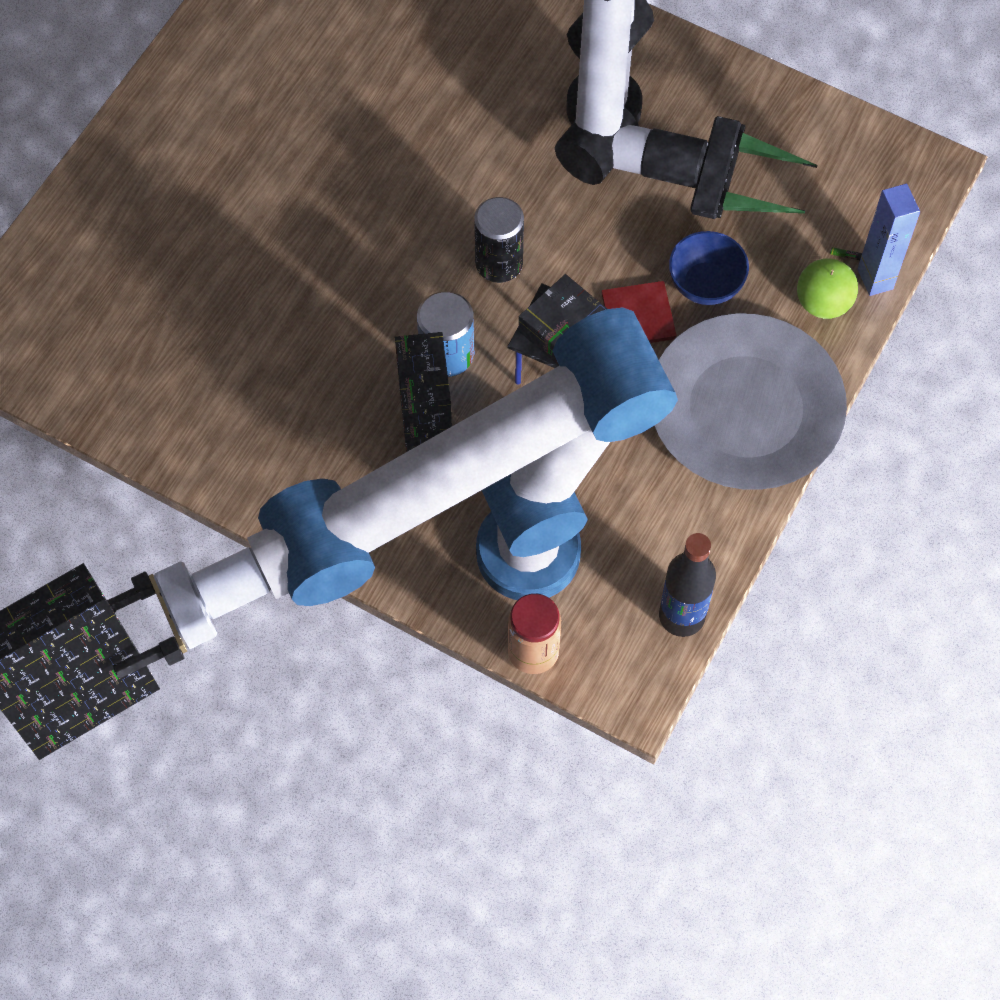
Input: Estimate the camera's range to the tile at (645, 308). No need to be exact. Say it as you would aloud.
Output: Two hundred eighty-one centimetres
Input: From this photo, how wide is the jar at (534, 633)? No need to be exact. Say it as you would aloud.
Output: Six centimetres
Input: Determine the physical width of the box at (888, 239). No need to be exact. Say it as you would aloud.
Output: Six centimetres
